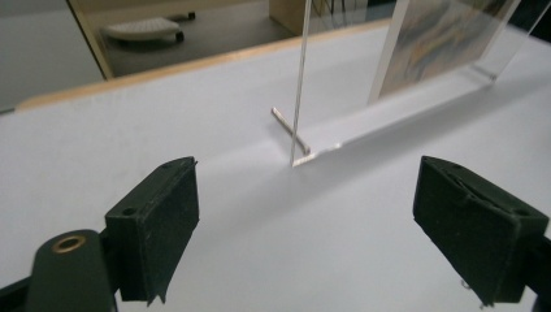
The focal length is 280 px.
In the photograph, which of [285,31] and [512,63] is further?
[285,31]

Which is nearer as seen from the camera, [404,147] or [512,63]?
[404,147]

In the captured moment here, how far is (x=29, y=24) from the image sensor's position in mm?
1010

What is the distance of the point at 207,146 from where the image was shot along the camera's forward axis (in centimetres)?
29.0

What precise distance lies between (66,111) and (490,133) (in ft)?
1.588

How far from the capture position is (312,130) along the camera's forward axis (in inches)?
12.18

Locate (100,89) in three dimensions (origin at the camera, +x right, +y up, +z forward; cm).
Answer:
(-23.6, 9.0, 37.9)

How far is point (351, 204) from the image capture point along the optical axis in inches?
9.61

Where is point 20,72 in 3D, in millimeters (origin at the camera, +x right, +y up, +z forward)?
(-986, 323, 1083)

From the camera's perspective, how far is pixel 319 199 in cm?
24.7

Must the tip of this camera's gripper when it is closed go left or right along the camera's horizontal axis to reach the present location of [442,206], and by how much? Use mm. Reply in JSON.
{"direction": "right", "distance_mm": 38}

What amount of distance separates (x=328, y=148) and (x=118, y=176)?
20.4cm

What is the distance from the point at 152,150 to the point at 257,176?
0.368 feet

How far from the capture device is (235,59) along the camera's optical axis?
0.429 meters

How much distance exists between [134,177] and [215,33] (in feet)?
5.878

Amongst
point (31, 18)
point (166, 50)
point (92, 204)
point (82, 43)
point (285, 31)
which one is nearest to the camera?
point (92, 204)

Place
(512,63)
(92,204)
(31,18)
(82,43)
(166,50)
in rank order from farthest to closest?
(166,50), (82,43), (31,18), (512,63), (92,204)

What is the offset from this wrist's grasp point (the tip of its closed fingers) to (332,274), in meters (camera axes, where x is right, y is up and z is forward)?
(0.031, -0.080, 0.090)

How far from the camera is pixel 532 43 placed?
1.572 feet

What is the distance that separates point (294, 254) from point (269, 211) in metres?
0.042

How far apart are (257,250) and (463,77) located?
0.382 metres

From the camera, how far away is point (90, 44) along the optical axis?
3.862 feet

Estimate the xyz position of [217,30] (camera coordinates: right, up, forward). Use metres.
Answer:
(-0.377, 0.830, 1.862)

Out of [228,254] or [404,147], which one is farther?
[404,147]

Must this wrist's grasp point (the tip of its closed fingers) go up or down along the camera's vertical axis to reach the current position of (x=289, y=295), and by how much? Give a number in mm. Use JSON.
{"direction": "down", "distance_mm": 90}

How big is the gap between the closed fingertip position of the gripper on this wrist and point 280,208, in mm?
133

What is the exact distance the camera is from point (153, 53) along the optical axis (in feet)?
5.327
